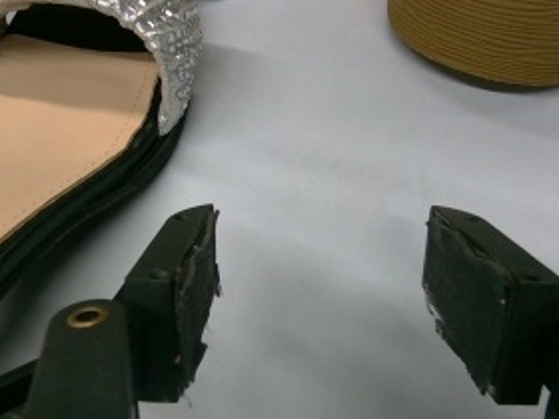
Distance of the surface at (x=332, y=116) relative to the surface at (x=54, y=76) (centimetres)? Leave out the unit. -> 10.2
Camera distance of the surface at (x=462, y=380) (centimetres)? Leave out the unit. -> 10.7
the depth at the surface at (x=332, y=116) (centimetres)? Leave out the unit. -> 15.4
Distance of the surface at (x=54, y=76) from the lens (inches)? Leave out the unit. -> 6.2
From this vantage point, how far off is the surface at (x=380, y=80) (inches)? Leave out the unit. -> 6.3
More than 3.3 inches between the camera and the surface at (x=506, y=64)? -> yep
